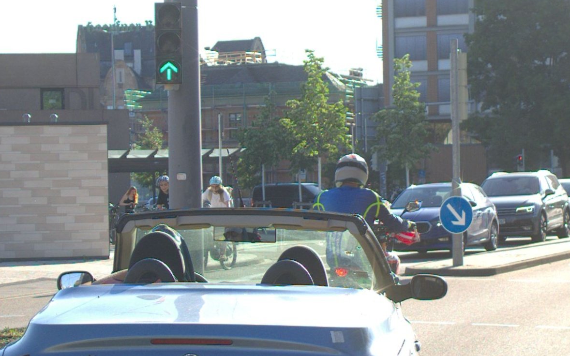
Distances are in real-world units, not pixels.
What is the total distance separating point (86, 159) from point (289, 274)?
28015mm

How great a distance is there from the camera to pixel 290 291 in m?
6.88

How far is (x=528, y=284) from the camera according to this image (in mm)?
24007

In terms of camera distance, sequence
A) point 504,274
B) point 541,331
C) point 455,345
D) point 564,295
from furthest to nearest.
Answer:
point 504,274 > point 564,295 > point 541,331 > point 455,345

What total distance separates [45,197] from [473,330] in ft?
61.3

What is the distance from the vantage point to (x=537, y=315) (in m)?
19.0

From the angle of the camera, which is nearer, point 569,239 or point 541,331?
point 541,331

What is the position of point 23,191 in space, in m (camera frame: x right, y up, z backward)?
(-5.43, -0.28, -34.37)

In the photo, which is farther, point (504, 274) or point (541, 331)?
point (504, 274)

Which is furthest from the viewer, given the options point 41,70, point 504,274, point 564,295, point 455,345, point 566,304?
point 41,70

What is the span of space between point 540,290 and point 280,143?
162 ft

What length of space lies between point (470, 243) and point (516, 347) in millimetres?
16519

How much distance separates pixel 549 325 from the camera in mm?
17670

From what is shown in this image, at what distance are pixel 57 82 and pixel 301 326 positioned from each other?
220 feet

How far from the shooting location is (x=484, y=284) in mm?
23976

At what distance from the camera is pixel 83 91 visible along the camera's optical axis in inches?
2854

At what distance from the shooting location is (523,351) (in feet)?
49.6

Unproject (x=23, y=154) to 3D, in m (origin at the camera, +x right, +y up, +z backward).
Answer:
(-5.43, 0.49, -34.39)

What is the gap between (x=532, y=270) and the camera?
89.3 feet

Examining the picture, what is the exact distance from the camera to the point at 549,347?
15.4 metres

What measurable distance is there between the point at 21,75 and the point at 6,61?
899 millimetres

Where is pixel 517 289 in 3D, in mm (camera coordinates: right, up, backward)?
(3218, -1545, -23039)

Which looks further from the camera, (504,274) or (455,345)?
(504,274)
